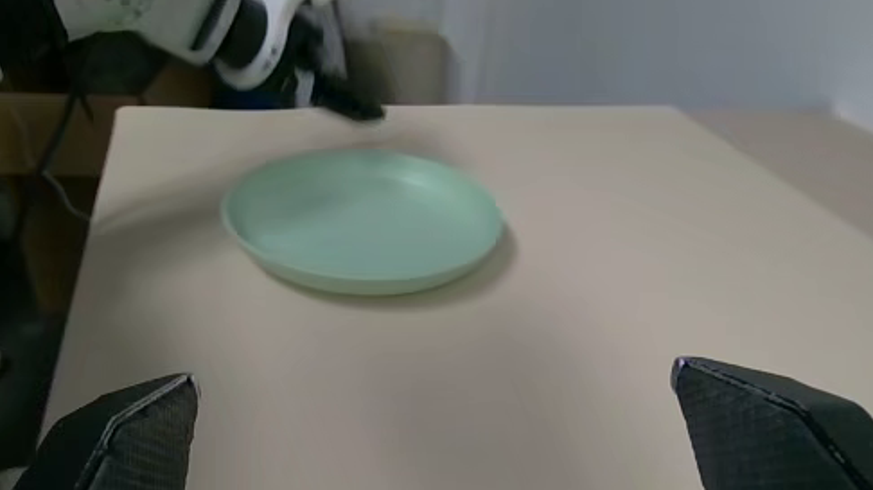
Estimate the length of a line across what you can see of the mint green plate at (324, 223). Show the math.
Physical span ≈ 19.0 cm
Edges: (225, 223), (502, 223)
Span in pixels = 502 - 225 = 277 px
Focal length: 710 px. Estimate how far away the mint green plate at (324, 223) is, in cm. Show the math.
Depth = focal length · physical span / span in pixels = 710 · 19.0 / 277 = 48.7 cm
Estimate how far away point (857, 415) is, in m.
0.07
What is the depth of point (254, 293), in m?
0.42
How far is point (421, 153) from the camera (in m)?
0.61
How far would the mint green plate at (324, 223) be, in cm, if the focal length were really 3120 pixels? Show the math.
Depth = focal length · physical span / span in pixels = 3120 · 19.0 / 277 = 214.0 cm
